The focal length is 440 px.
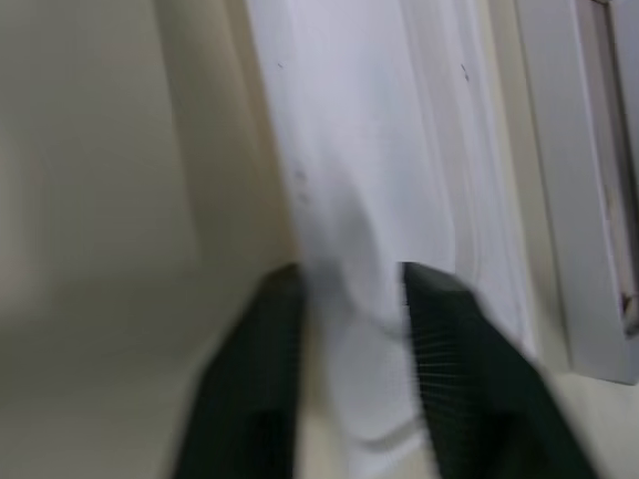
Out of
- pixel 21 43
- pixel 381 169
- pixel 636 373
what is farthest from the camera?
pixel 636 373

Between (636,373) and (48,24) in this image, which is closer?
(48,24)

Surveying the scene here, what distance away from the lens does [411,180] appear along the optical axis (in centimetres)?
15.1

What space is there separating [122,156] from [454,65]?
13.7cm

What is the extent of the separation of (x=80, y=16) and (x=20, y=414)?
0.077m

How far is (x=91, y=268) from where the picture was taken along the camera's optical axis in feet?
0.274

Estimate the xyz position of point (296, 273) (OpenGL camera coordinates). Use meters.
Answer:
(-0.005, -0.008, -0.099)

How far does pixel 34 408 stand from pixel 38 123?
53 millimetres

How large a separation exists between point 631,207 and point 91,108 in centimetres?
28.3

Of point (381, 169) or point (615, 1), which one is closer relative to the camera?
point (381, 169)

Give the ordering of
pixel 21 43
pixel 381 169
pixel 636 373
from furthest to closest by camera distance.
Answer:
pixel 636 373 > pixel 381 169 > pixel 21 43

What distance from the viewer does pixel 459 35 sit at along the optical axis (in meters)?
0.176

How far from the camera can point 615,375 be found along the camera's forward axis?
197 mm

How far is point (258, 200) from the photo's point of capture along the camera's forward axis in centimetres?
10.4

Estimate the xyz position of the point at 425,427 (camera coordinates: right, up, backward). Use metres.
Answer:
(0.020, -0.036, -0.084)

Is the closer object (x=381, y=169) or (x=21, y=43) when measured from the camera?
(x=21, y=43)

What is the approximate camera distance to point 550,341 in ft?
0.635

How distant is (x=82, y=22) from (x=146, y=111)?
0.067 feet

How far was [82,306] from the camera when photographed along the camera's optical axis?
0.083m

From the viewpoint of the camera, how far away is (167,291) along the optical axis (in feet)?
0.298

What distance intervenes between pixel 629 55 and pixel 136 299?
30.7cm

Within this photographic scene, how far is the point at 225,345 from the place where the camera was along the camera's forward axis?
77mm

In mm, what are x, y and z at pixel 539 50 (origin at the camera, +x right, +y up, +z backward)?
(97, 83, -191)
